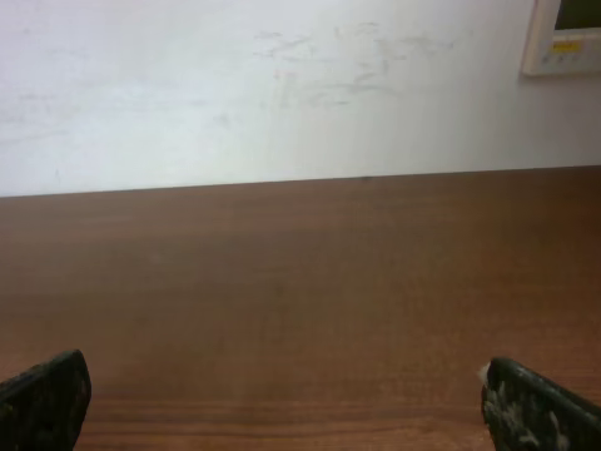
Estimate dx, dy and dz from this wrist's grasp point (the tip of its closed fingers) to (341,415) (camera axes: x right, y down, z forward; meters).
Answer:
(0.030, 0.095, 0.182)

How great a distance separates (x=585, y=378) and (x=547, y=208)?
28.7cm

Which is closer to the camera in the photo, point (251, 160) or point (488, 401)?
point (488, 401)

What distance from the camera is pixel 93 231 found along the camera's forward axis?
0.514m

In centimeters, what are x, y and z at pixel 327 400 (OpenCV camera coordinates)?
(1.9, 12.4, 28.8)

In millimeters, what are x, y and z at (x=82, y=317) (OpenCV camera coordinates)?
(-204, 86, 372)

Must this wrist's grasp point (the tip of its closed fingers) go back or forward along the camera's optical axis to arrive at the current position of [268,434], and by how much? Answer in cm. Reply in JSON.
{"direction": "forward", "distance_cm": 17.1}

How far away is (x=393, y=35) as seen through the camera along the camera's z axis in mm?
539

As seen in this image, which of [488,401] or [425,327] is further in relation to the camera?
[425,327]

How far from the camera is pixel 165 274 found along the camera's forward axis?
0.426 m

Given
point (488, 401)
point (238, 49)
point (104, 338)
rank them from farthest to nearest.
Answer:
1. point (238, 49)
2. point (104, 338)
3. point (488, 401)

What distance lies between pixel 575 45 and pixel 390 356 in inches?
19.77

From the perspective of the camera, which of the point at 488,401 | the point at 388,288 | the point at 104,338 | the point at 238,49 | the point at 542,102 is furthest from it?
the point at 542,102

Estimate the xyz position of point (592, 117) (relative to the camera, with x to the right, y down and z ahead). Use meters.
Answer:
(0.432, -0.160, 0.607)

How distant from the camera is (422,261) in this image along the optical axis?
1.427 ft

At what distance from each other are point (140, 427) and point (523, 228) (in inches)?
17.71

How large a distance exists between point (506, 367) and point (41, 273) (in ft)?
1.572

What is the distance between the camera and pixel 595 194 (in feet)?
1.832

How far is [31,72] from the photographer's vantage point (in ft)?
1.755

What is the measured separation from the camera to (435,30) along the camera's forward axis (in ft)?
1.767

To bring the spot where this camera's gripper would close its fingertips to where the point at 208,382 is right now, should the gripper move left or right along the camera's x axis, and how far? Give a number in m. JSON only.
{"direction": "left", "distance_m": 0.067}

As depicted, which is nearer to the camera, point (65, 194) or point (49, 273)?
point (49, 273)

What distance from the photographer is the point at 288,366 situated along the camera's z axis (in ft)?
1.034

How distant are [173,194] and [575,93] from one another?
23.66 inches

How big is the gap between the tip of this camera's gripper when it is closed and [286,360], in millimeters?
238

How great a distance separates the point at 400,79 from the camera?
1.860ft

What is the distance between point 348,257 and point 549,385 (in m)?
0.367
